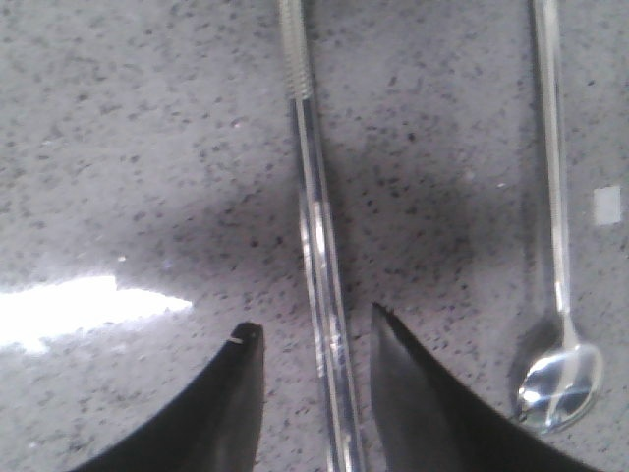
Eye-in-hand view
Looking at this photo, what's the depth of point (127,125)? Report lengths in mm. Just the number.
158
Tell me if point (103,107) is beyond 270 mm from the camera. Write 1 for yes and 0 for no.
0
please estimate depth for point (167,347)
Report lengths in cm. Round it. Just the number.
17
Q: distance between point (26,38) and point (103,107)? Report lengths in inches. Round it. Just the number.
1
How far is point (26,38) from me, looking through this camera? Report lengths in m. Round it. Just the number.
0.15
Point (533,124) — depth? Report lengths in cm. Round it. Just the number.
18
